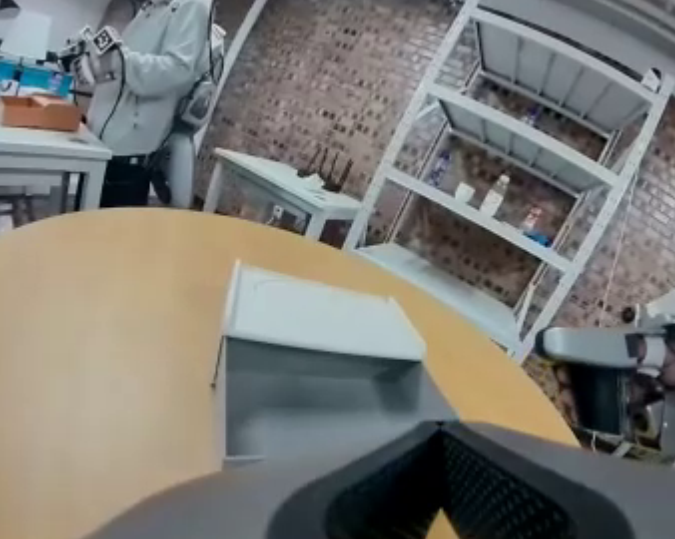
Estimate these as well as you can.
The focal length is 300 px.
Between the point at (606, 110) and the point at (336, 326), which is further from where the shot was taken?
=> point at (606, 110)
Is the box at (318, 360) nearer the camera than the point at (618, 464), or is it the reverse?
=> point at (618, 464)
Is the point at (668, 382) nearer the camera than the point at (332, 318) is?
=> yes
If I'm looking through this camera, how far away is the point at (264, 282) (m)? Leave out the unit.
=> 0.412
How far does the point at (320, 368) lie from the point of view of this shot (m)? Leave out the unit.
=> 0.388
